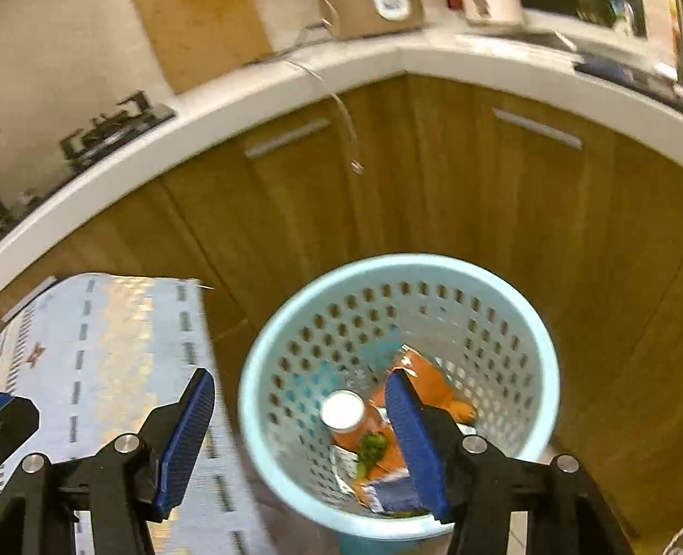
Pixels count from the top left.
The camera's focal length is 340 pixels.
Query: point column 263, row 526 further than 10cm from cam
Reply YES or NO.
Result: YES
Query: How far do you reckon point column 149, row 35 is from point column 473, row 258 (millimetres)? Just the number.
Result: 1002
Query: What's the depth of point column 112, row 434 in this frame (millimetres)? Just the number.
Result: 193
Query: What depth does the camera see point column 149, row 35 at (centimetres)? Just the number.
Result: 65.2
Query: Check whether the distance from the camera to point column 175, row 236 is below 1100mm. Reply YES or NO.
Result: YES
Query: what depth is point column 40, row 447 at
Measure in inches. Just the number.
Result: 7.5
